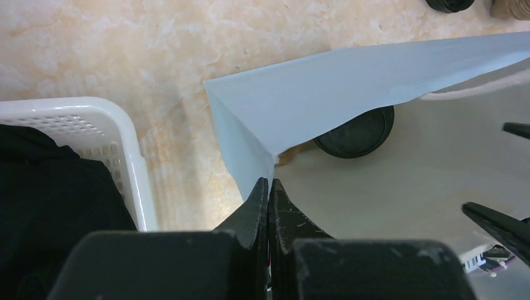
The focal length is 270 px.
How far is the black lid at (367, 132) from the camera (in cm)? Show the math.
True size ≈ 7.8 cm
Endpoints: (328, 152), (393, 119)
Apparent size = √((393 - 328)² + (152 - 119)²) = 73 px
Depth = focal length × true size / apparent size = 270 × 7.8 / 73 = 28.8 cm
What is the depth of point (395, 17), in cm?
43.3
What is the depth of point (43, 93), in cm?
32.4
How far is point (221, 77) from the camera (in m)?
0.371
